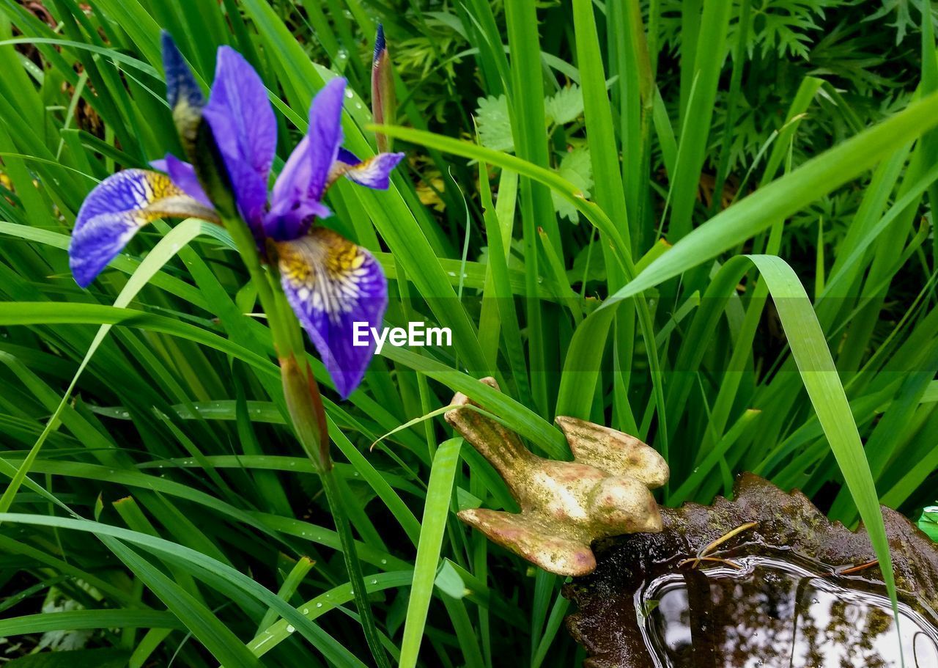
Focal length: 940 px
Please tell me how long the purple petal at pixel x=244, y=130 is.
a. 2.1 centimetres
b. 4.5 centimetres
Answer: b
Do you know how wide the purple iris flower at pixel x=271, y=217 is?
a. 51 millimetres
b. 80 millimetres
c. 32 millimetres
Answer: b
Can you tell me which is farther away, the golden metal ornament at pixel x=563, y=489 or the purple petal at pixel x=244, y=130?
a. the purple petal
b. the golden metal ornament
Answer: b
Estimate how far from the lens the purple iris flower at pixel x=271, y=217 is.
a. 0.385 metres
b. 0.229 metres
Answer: b
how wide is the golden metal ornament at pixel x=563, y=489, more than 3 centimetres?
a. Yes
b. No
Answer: a
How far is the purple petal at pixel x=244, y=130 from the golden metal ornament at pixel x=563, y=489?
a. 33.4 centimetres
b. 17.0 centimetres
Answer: b
